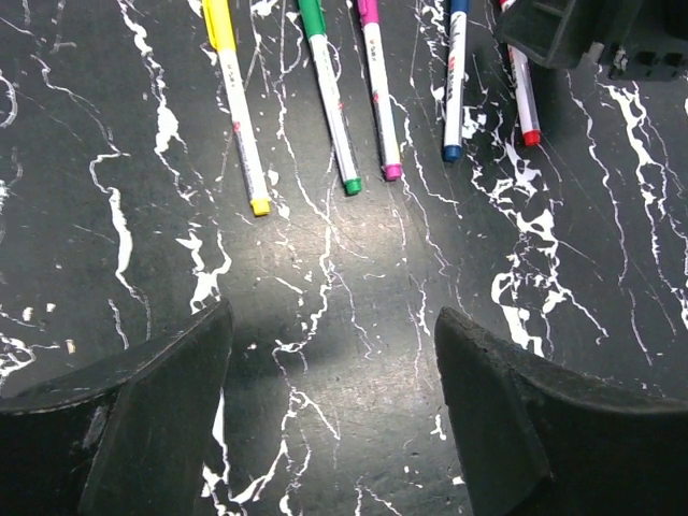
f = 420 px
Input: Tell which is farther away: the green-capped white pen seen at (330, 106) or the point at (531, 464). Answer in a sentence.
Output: It's the green-capped white pen seen at (330, 106).
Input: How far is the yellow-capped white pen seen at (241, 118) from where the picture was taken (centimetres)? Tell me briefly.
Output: Close to 24.5 centimetres.
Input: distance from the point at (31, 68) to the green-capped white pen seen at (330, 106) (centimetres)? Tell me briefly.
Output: Roughly 17.2 centimetres in a straight line.
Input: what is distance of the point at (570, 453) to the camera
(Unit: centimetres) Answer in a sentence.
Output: It's roughly 6.2 centimetres from the lens.
